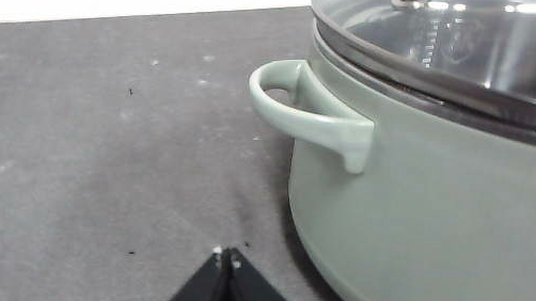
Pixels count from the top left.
Input: What three-part shift, in the hand's frame, reaches the pot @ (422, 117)? No need to be exact. Answer in a sentence.
Output: Seen from the gripper's frame, the fingertips reach the pot by moving 0.07 m right, 0.03 m up and 0.05 m forward.
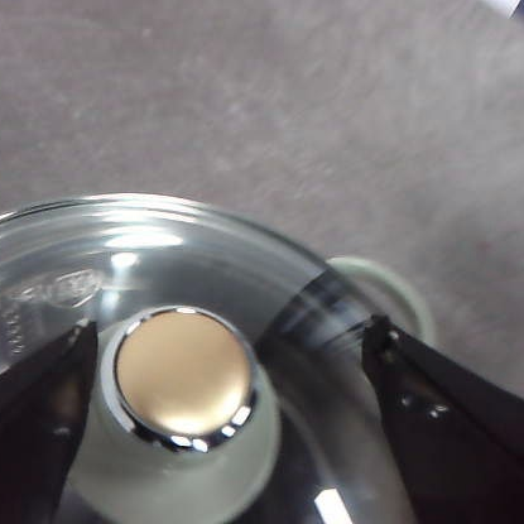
Input: What three-part shift, in the hand's frame, reaches the lid? No need to be exact. Answer in a sentence.
Output: Seen from the gripper's frame, the fingertips reach the lid by moving 0.00 m left, 0.03 m down and 0.02 m forward.
